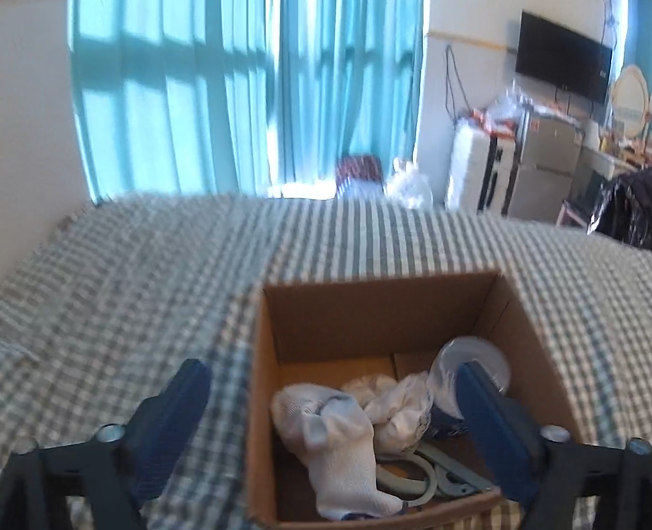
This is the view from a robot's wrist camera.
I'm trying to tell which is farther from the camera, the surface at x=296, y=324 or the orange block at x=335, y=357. I don't see any orange block in this image.
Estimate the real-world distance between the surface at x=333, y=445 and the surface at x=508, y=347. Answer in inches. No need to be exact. roughly 7 inches
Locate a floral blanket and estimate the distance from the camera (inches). I can't answer that: there isn't a floral blanket in the photo.
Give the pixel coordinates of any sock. x=338, y=451
